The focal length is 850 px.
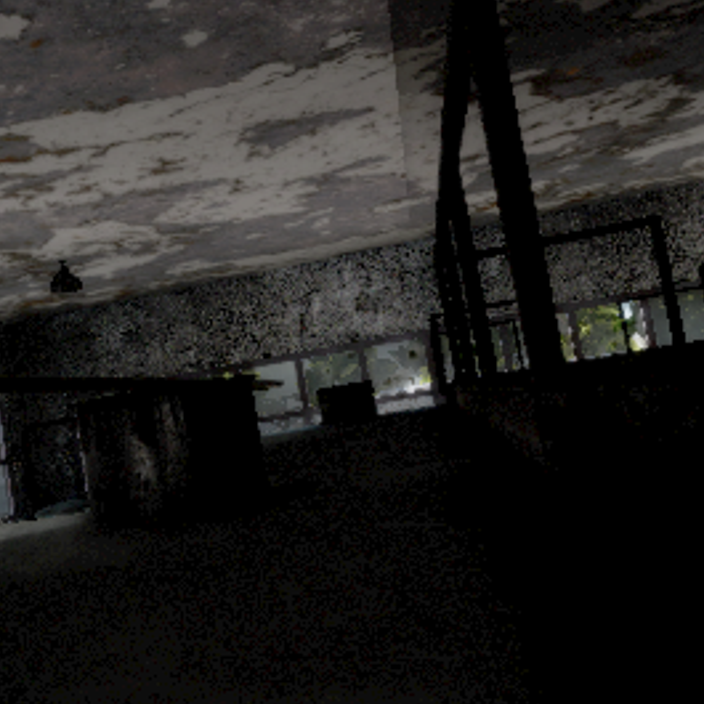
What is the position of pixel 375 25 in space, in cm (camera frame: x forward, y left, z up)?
(694, -13, 259)

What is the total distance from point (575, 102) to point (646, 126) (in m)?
2.28

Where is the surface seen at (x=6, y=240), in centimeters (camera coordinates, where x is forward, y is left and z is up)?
(1101, 476, 152)

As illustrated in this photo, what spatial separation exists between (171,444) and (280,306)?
1499 cm

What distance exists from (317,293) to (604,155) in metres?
6.45

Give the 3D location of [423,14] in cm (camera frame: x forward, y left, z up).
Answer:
(696, -50, 265)

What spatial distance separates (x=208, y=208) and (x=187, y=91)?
14.1ft

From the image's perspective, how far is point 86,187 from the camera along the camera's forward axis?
9444mm

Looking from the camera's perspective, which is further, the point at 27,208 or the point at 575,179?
the point at 575,179

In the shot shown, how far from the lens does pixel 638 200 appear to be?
57.2 feet

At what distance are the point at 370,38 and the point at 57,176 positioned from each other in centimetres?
378

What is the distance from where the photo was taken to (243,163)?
388 inches

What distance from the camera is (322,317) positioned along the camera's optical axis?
1780 cm

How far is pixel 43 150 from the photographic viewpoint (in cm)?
796

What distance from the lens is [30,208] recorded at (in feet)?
32.1

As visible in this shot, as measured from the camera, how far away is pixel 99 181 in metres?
9.36

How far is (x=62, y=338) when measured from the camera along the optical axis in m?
18.2

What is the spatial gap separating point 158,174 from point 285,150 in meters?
1.48

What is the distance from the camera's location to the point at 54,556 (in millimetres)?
2789
